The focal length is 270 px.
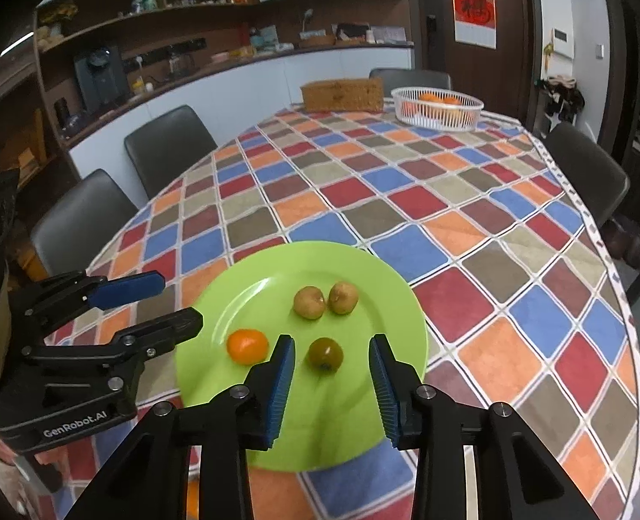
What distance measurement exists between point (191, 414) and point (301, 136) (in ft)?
2.100

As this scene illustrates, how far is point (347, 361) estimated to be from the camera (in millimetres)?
201

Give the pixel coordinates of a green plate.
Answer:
(251, 275)

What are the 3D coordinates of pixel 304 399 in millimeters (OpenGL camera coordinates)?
(-13, -107, -184)

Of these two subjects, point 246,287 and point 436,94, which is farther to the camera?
point 436,94

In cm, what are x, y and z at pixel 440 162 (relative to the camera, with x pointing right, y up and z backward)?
(21.9, 18.3, -43.0)

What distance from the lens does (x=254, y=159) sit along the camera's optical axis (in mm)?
537

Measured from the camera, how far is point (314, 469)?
0.432 feet

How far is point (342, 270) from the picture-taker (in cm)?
25.8

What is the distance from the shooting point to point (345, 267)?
0.258 m

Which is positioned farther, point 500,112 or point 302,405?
point 500,112

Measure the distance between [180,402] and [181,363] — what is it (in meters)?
0.038

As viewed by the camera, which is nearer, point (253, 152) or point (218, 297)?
point (218, 297)

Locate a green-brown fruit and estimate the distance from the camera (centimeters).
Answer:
(325, 353), 18.5 centimeters

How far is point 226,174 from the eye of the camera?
509 millimetres

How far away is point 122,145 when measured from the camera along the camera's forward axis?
0.740 meters

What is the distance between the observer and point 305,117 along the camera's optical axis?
73.5 centimetres

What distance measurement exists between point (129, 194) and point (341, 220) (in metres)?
0.939

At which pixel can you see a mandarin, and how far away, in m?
[247,346], 0.196 m

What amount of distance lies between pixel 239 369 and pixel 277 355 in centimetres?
12.9
